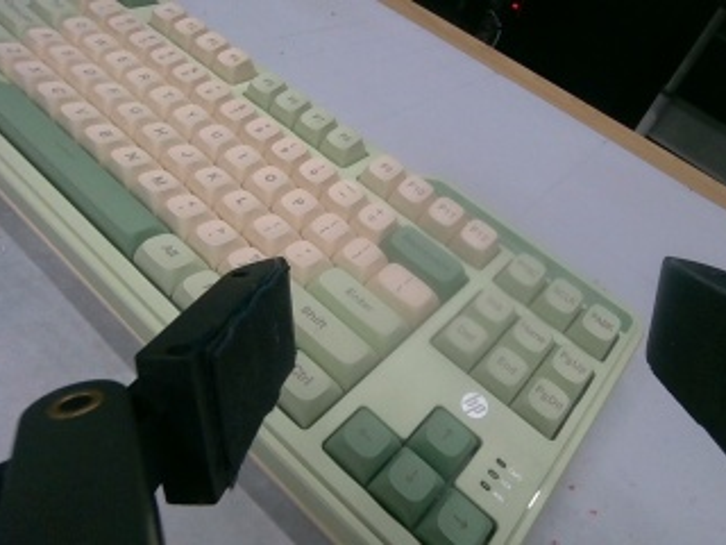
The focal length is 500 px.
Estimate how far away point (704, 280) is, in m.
0.084
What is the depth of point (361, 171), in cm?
24.7
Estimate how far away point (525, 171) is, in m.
0.350
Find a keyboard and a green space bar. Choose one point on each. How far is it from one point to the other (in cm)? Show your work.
Keyboard: at (164, 155), depth ≈ 21.5 cm
Green space bar: at (60, 160), depth ≈ 19.7 cm
Offset across the image ≈ 3.3 cm
Depth offset = 21.5 - 19.7 = 1.8 cm
Distance = sqrt(offset across the image^2 + depth offset^2) = sqrt(3.3^2 + 1.8^2) = 3.8 cm
